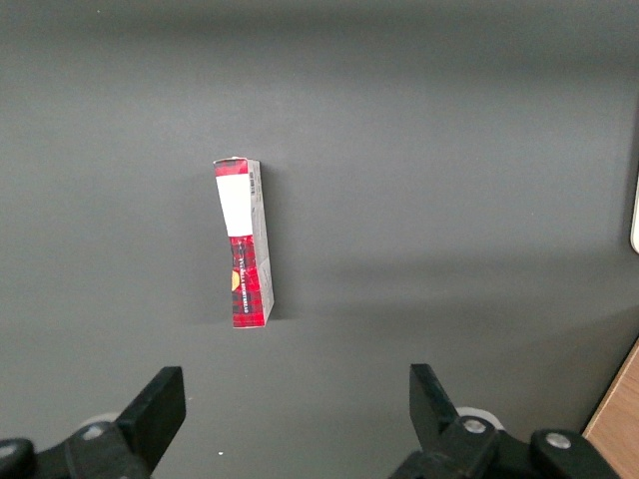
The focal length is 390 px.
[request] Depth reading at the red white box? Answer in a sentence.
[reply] The depth is 17.0 inches.
